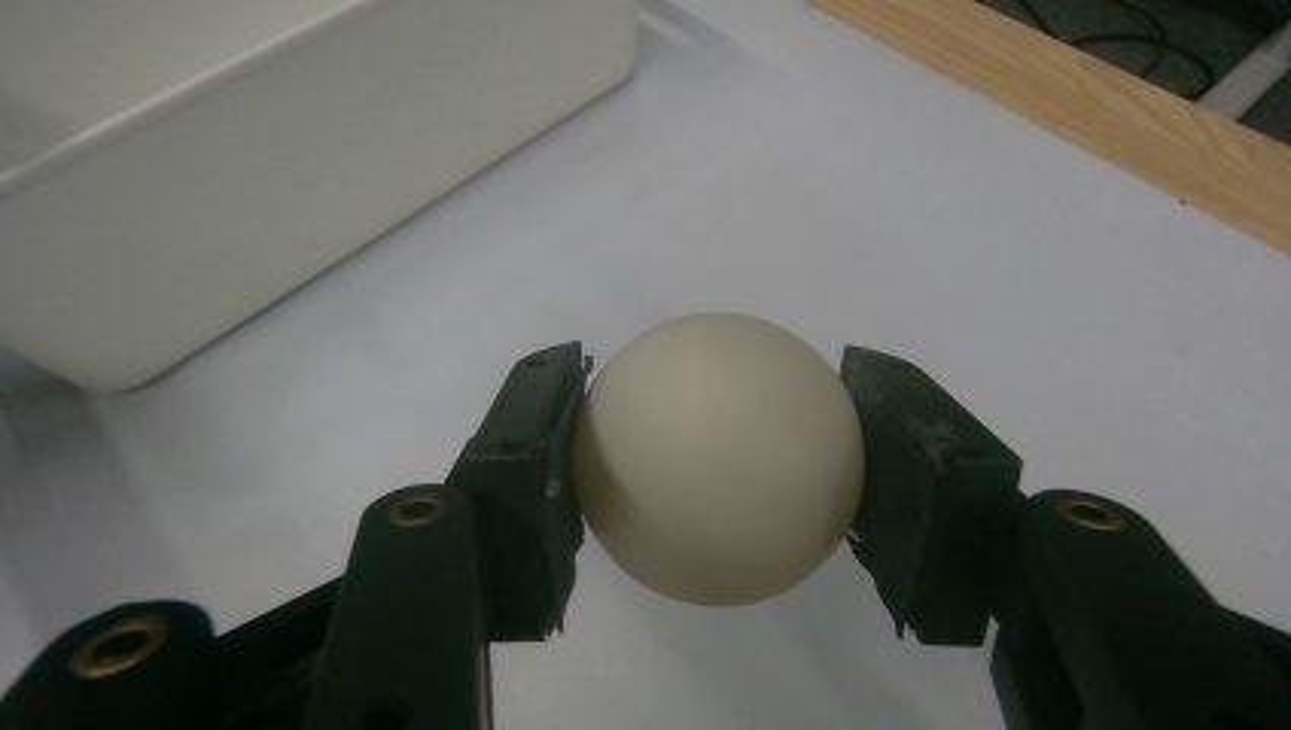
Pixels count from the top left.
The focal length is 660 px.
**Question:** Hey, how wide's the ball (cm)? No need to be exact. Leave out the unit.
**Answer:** 4

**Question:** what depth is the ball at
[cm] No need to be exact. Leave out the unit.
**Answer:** 8

